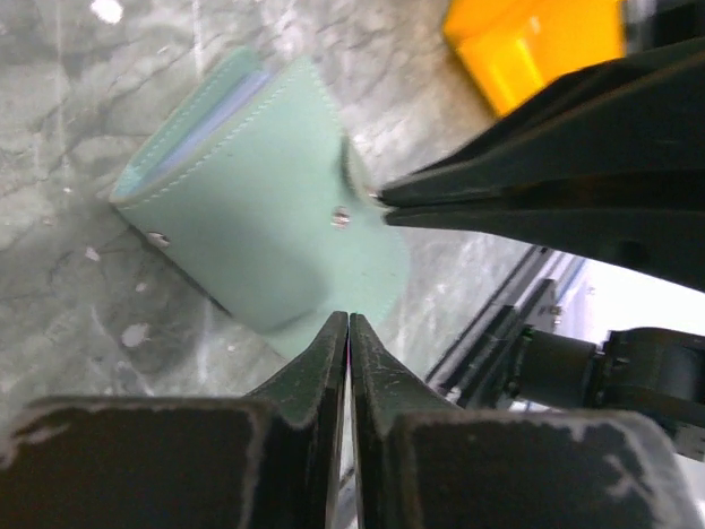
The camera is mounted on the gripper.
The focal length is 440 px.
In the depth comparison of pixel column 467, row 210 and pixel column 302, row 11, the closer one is pixel column 467, row 210.
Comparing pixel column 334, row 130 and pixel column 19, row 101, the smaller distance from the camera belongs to pixel column 19, row 101.
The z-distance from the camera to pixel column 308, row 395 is 82 mm.
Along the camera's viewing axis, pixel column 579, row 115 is 100 mm out.
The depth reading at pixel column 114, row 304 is 134 mm.
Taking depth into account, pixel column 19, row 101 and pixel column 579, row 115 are 135 mm apart.
